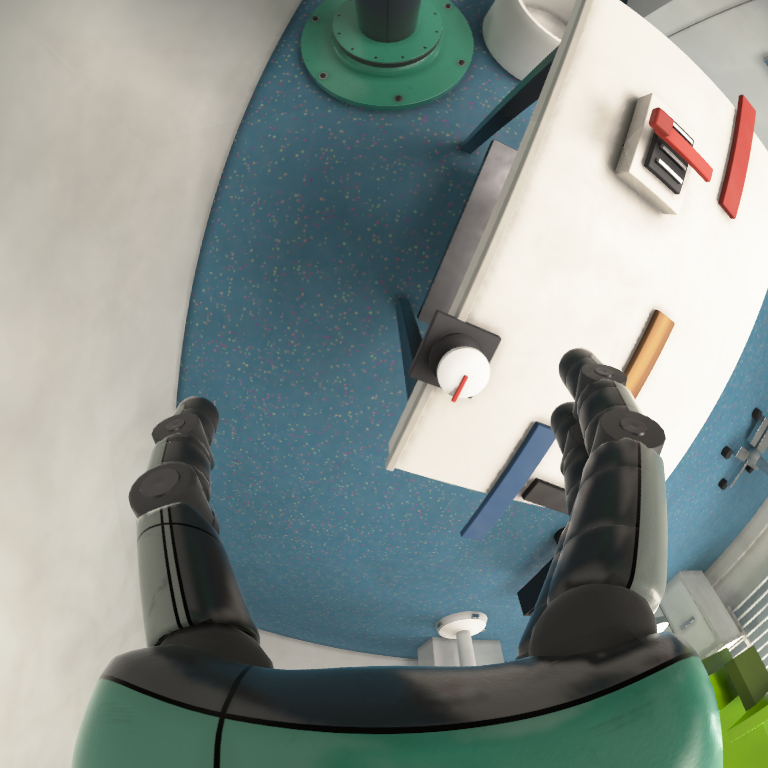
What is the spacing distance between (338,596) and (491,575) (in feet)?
2.943

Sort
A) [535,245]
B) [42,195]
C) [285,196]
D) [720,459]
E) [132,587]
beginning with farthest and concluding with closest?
1. [720,459]
2. [132,587]
3. [285,196]
4. [42,195]
5. [535,245]

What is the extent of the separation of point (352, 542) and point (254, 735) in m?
1.746

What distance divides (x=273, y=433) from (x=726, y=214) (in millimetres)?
1441

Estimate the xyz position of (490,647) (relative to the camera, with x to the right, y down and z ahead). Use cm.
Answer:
(80.8, 200.0, 207.4)

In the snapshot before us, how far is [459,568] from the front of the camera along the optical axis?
1693 mm

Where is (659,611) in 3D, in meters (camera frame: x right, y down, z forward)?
(2.395, 1.978, 1.942)

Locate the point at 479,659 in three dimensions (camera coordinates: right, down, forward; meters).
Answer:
(0.695, 2.005, 1.957)

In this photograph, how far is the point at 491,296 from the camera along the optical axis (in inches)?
12.46

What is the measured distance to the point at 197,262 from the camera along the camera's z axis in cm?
105.5

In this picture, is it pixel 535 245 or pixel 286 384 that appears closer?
pixel 535 245

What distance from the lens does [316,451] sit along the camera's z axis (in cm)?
136.6

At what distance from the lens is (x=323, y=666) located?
1.981m

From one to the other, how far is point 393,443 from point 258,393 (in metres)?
0.973

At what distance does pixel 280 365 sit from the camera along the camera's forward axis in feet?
3.986

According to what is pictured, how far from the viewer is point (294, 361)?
1209mm

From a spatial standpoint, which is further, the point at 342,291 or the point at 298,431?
the point at 298,431

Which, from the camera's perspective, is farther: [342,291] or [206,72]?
[342,291]

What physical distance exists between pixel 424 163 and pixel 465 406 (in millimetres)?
906

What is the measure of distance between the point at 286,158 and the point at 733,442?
274.4cm

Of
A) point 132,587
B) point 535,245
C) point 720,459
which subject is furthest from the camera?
point 720,459

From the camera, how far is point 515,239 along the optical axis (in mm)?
293

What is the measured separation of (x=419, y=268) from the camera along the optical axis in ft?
3.534
